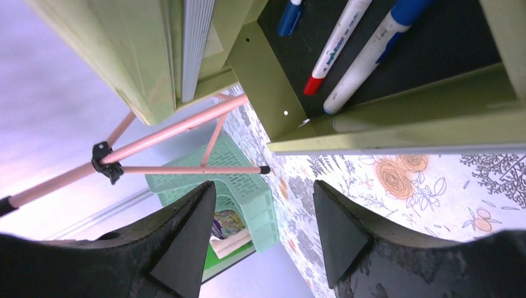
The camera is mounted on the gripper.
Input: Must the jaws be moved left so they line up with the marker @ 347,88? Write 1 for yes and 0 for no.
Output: 0
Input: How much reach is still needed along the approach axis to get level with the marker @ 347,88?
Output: 0.089 meters
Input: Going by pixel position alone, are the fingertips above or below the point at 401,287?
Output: above
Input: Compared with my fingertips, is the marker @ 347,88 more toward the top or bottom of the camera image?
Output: top
